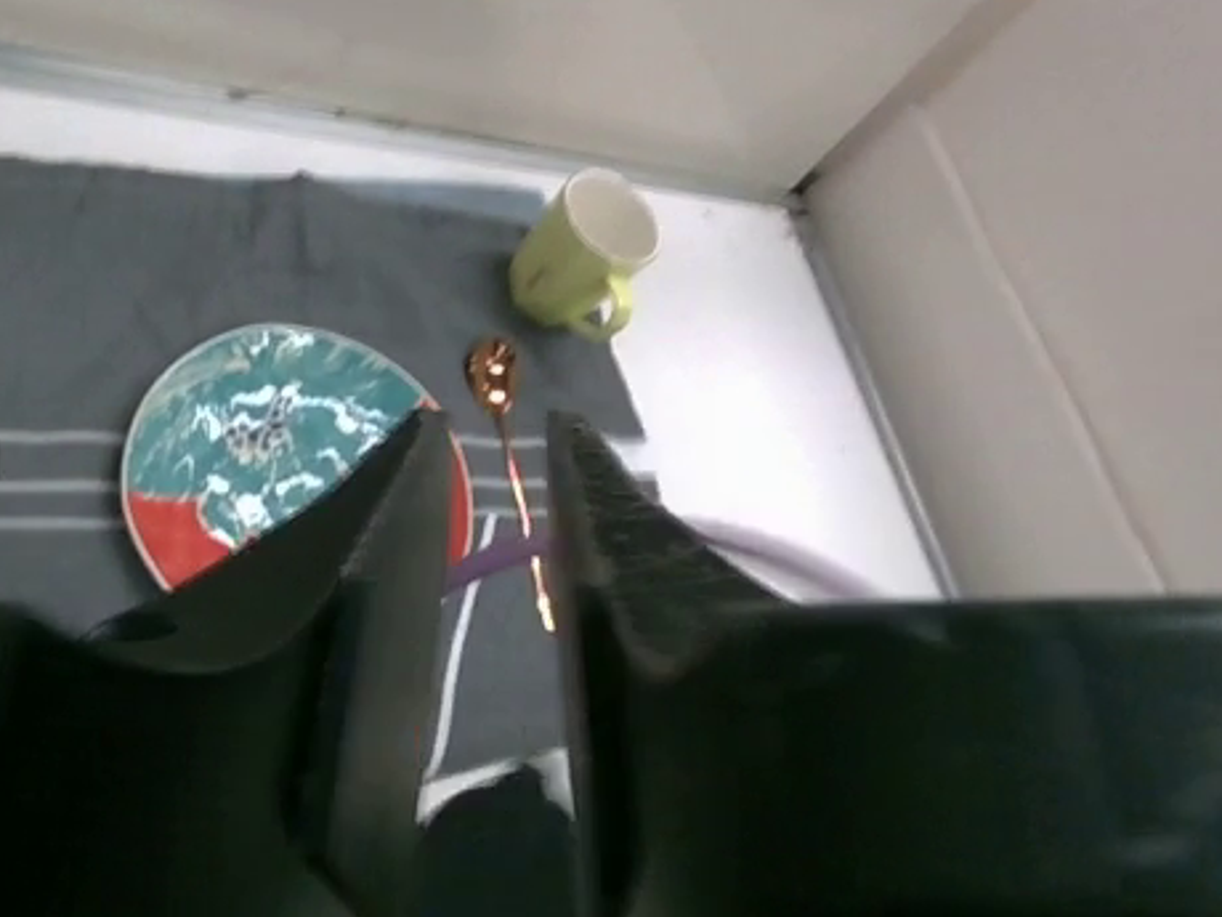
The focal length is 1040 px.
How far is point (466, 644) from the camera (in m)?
0.645
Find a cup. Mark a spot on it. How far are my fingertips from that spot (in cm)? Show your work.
Where the fingertips would meet: pixel (492, 428), depth ≈ 14.9 cm
Cup: pixel (593, 240), depth ≈ 77.0 cm
Ahead = object depth − fingertip depth = 77.0 − 14.9 = 62.1 cm
Right of the fingertips ≈ 5.0 cm
Down from the fingertips ≈ -7.1 cm
Straight-line distance = √(ahead² + right² + down²) = √(62.1² + 5.0² + (-7.1)²) = 62.7 cm
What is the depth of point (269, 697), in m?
0.065
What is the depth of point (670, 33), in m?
0.865
